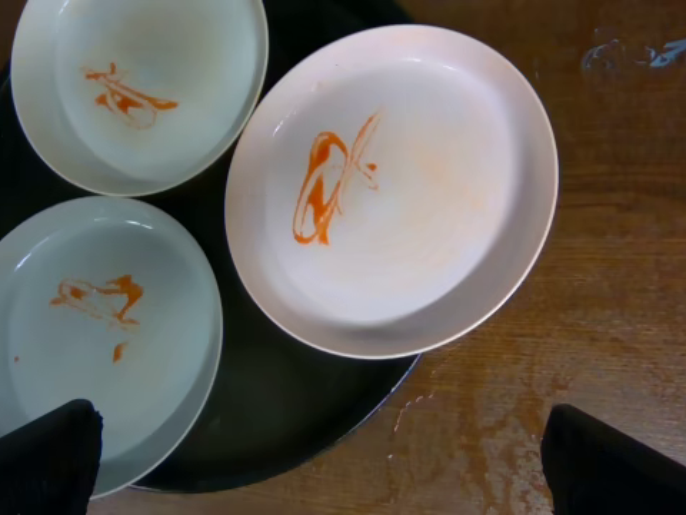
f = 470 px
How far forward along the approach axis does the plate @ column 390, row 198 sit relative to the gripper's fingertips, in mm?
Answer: about 189 mm
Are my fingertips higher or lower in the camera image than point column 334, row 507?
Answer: higher
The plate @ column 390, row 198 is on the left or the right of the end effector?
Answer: right
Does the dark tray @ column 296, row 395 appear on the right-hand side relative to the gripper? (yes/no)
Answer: no
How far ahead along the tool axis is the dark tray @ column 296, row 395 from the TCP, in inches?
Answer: about 5.8 in
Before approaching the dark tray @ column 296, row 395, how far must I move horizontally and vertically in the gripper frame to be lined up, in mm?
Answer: 14 mm left and 122 mm down
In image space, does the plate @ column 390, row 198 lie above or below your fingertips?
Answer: above
